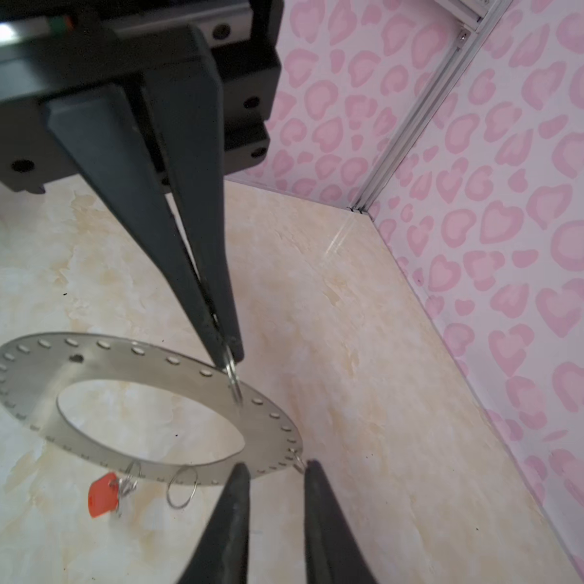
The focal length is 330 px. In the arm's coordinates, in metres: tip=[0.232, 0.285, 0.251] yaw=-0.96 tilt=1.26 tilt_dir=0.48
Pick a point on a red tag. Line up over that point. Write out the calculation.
Red tag: pixel (105, 487)
Going straight down, the gripper lands at: (153, 576)
Error right in the image: about -0.052 m
Error up in the image: about 0.049 m
Image right, in the arm's axes = (cos(yaw), sin(yaw)) = (cos(-0.96), sin(-0.96)) = (0.574, -0.819)
Image up, in the arm's axes = (-sin(yaw), cos(yaw)) = (0.819, 0.574)
Move = error right * image right + error up * image up = -0.052 * (0.574, -0.819) + 0.049 * (0.819, 0.574) = (0.010, 0.071) m
New position = tip + move = (0.232, 0.285) + (0.010, 0.071) = (0.242, 0.356) m
Distance to move = sqrt(0.010^2 + 0.071^2) = 0.072 m
Lined up before the move (within 0.02 m)? 0.072 >= 0.02, so no
